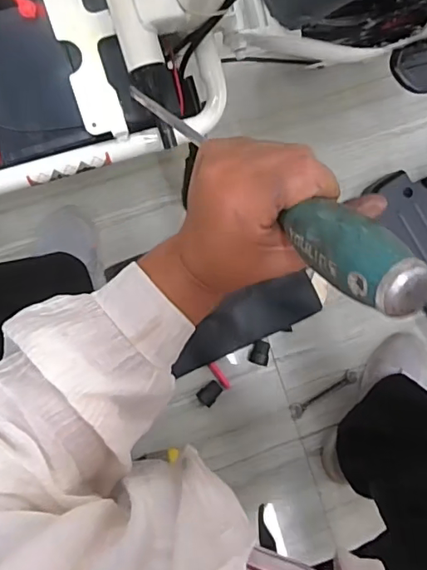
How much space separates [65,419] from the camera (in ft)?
0.990

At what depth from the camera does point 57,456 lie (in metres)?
0.301

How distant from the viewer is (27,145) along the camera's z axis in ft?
1.819

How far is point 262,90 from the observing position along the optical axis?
811 millimetres

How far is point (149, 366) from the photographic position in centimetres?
31.6

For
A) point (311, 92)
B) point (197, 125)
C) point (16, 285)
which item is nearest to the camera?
point (16, 285)

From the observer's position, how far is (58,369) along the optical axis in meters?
0.297

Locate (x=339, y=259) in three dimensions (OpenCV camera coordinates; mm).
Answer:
(54, -11, 220)

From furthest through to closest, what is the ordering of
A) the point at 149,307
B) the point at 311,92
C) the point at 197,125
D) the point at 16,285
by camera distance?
1. the point at 311,92
2. the point at 197,125
3. the point at 16,285
4. the point at 149,307

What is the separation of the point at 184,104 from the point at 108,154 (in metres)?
0.106

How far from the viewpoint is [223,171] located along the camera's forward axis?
269mm

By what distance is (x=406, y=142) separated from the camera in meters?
0.848

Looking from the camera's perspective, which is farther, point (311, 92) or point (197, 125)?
point (311, 92)

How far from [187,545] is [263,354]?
552 millimetres

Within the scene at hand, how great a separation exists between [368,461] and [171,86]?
56.2cm

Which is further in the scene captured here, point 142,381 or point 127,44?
point 127,44

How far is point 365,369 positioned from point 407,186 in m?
0.296

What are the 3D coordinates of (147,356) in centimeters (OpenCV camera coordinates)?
(-3.9, 4.2, 31.2)

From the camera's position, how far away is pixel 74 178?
792mm

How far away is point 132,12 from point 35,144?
17.2 centimetres

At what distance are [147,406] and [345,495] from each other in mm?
604

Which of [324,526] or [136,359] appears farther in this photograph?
[324,526]

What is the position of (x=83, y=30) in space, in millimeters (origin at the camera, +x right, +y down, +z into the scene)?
(-135, -265, 524)
